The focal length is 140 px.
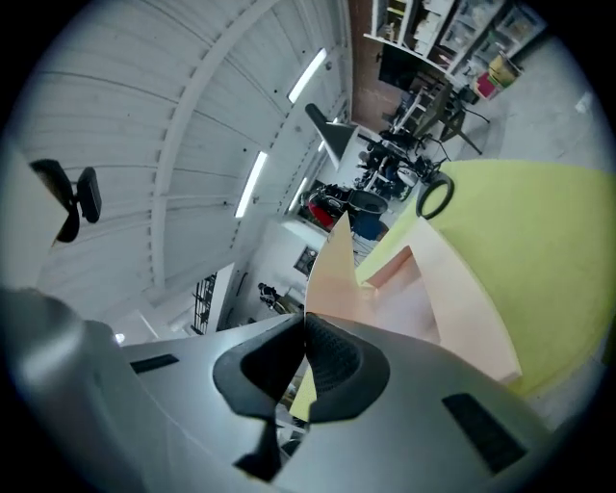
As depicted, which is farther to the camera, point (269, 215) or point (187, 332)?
point (187, 332)

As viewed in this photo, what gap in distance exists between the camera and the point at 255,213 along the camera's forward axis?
3.841 m

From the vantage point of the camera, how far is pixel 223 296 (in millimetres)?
4289

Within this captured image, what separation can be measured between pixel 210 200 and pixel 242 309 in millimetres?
4909

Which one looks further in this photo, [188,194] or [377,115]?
[377,115]

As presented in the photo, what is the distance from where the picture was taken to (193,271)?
2.539 meters

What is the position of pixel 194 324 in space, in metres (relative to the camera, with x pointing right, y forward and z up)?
(-5.932, 5.963, -4.229)

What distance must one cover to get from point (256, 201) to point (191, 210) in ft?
4.169

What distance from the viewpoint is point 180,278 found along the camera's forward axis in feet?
7.260

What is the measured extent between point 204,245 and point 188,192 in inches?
50.28

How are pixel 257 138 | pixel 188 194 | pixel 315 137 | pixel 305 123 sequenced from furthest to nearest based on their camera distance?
pixel 315 137 → pixel 305 123 → pixel 257 138 → pixel 188 194

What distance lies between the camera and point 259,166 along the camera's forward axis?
2.167 metres

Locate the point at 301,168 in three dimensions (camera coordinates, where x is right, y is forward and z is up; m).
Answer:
(-0.208, 4.665, 2.589)

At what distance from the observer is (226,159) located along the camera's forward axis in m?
1.936

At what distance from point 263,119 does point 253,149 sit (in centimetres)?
56.4

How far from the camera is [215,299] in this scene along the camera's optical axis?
14.604 feet

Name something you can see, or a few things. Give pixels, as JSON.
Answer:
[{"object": "inner pages", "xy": [423, 298]}]

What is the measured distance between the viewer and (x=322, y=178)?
5.316m
